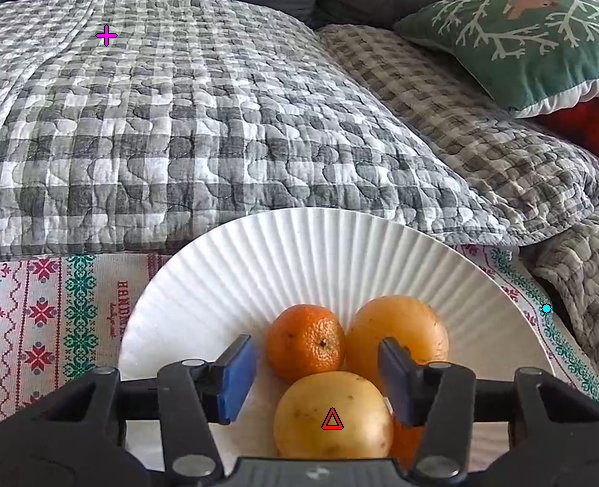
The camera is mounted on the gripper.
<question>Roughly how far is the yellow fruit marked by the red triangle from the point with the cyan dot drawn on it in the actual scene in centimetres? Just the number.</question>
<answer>21</answer>
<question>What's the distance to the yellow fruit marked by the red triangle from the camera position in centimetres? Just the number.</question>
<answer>15</answer>
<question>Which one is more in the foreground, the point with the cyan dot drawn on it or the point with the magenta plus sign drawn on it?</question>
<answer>point with the cyan dot drawn on it</answer>
